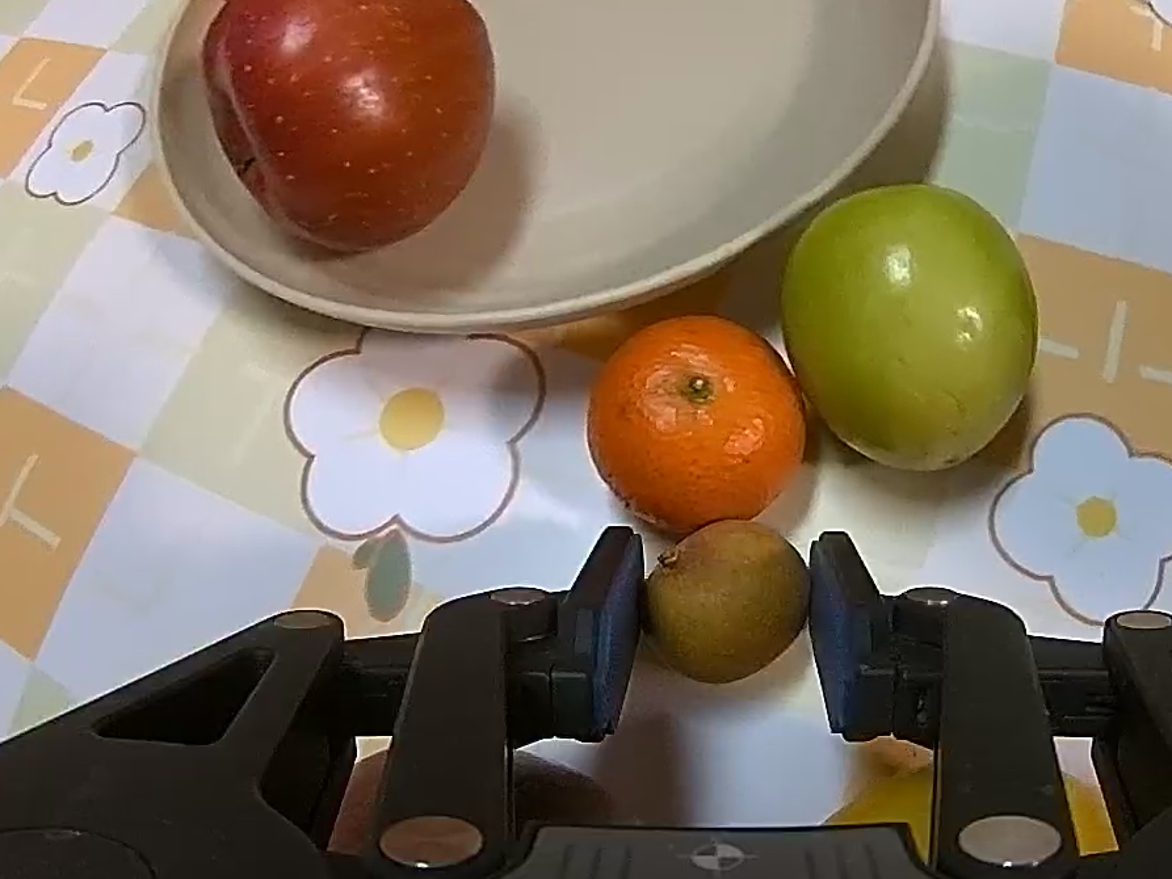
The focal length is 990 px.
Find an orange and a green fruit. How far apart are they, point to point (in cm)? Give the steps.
Orange: pixel (698, 408), depth ~ 16.2 cm
Green fruit: pixel (910, 307), depth ~ 15.7 cm
Offset across the image ~ 3.8 cm
Depth offset = 16.2 - 15.7 = 0.5 cm
Straight-line distance = sqrt(offset across the image**2 + depth offset**2) = sqrt(3.8**2 + 0.5**2) = 3.8 cm
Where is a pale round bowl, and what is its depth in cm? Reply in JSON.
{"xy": [706, 59], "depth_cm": 23.8}
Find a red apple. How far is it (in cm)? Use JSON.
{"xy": [348, 71], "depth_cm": 17.5}
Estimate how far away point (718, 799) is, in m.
0.158
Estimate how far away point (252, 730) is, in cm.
7.3
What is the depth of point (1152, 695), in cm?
7.9
